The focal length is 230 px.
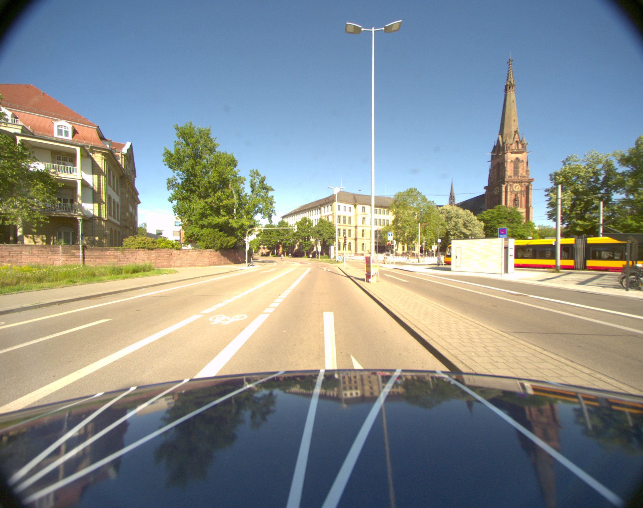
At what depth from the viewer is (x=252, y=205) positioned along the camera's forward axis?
3805 centimetres

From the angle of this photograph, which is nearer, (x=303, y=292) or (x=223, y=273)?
(x=303, y=292)

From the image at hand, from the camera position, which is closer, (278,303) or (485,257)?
(278,303)

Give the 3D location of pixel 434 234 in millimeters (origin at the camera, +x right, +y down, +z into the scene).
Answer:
(30213, -5973, 61299)

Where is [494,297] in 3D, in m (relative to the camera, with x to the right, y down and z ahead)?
(6.73, 1.60, 8.85)

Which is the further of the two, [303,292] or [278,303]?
[303,292]

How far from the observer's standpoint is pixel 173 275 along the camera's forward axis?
17677 millimetres

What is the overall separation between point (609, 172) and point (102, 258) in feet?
258

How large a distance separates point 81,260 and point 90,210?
14.3 meters

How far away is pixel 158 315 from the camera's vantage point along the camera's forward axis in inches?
265

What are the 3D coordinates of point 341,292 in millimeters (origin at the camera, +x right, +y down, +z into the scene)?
(799, 1558, 9742)

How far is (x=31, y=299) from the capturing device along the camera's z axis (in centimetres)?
869

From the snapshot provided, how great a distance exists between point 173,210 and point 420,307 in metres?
38.9

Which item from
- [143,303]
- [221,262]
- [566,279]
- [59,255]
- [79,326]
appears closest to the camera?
[79,326]

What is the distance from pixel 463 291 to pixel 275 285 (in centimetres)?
927

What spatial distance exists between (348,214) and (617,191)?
5827cm

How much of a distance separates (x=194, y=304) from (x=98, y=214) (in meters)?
33.7

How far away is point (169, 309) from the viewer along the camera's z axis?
7.34 meters

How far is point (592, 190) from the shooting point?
3947 centimetres

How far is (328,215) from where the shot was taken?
7899 centimetres

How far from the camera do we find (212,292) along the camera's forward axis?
10.7m

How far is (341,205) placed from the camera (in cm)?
7761

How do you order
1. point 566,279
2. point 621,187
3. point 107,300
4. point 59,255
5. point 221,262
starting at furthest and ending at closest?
point 621,187
point 221,262
point 59,255
point 566,279
point 107,300
